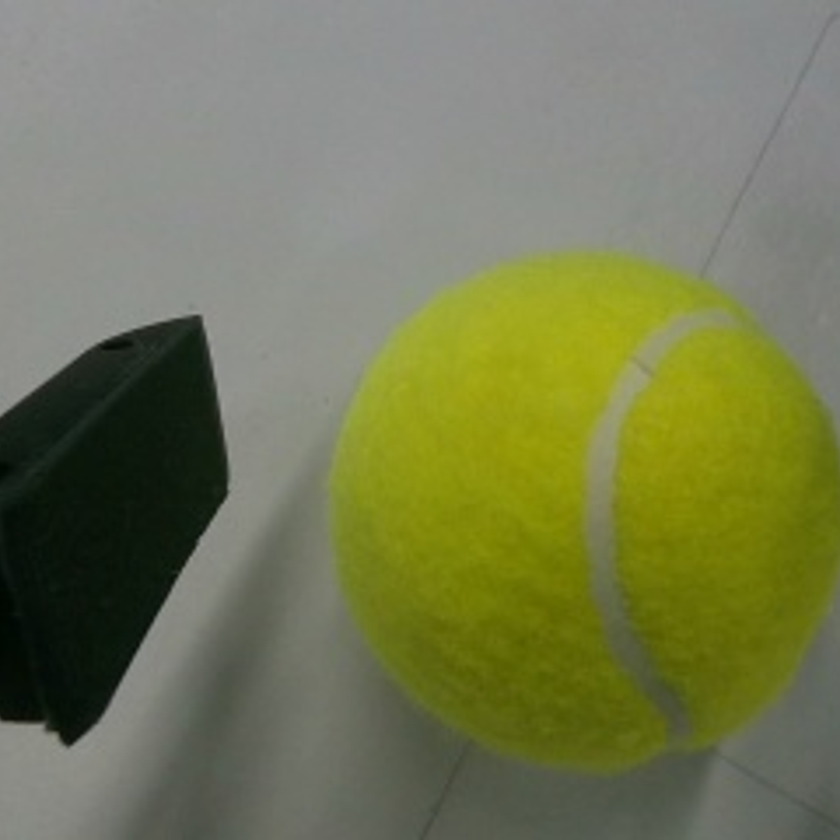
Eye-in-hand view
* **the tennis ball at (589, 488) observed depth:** 7.2 centimeters
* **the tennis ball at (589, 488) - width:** 5.8 centimeters
